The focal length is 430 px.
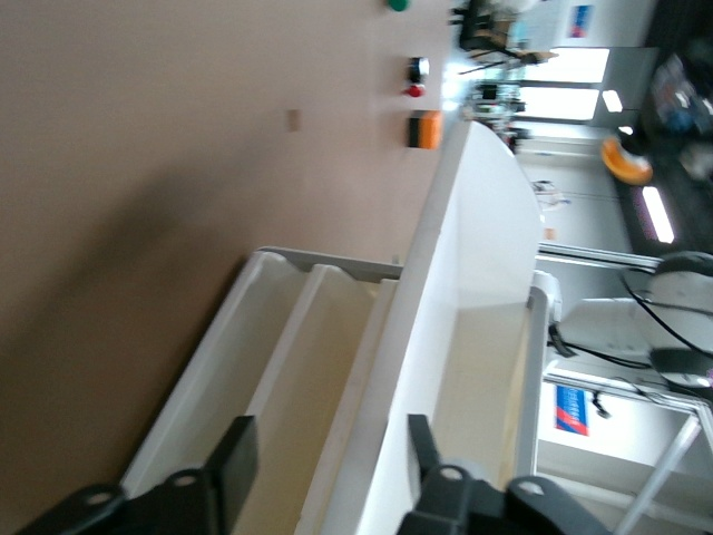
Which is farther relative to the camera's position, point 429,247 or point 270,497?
point 270,497

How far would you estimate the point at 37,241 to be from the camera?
23.6 cm

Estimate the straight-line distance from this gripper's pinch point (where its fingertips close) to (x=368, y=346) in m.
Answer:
0.198

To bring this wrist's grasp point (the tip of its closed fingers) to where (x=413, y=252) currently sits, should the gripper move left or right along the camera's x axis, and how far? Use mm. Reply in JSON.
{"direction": "right", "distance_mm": 37}

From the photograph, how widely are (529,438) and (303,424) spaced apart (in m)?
0.176

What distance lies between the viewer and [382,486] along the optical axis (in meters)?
0.173

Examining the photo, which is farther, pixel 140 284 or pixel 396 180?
pixel 396 180

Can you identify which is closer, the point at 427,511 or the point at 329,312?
the point at 427,511

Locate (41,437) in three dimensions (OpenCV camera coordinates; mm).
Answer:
(-190, 99, 256)

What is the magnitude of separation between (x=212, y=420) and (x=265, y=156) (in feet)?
0.859

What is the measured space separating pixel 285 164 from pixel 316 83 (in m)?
0.125

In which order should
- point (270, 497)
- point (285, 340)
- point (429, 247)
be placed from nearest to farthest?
point (429, 247), point (270, 497), point (285, 340)

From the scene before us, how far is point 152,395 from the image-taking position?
1.115 ft

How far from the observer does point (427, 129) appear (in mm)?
1000

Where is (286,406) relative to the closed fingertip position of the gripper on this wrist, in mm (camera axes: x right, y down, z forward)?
(-52, 51, 200)

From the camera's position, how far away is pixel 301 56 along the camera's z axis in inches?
19.21

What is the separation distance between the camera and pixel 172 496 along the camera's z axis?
0.107m

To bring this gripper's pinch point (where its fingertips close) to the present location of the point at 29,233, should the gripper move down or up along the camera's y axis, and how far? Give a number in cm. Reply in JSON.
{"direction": "up", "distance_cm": 8.3}

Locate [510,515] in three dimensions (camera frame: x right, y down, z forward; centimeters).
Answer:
(3.6, 5.9, 10.3)

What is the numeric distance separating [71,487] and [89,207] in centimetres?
18.3

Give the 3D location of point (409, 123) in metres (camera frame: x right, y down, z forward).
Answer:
(0.116, -0.350, 1.012)

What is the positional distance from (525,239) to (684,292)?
409 millimetres

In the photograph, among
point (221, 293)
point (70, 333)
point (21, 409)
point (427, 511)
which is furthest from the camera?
point (221, 293)

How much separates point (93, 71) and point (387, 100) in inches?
26.06

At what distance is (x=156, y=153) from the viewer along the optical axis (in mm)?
307

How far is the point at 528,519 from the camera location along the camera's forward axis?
9.7 cm

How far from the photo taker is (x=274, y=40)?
43.0 cm
